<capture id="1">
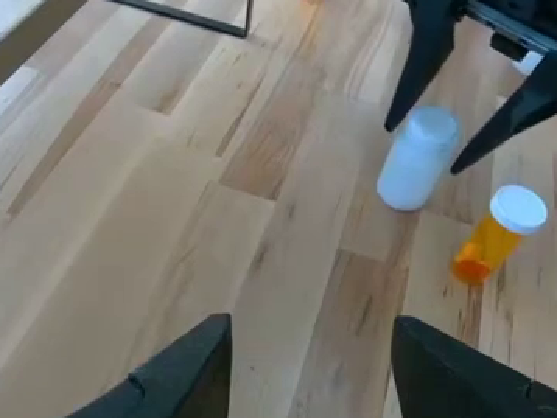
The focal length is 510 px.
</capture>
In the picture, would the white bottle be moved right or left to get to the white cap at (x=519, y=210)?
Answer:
right
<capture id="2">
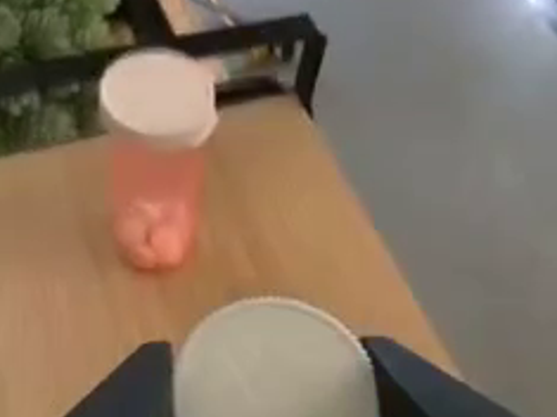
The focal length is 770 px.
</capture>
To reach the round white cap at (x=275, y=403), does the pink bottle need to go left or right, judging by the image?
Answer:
right
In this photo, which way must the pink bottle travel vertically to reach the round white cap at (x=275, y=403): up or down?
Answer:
down
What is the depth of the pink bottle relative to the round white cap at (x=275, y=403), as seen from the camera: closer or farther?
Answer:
farther
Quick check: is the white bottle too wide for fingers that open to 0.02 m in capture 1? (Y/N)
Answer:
Y
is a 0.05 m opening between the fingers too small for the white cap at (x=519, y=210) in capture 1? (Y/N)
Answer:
N
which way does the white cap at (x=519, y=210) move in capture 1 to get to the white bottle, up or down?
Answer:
up
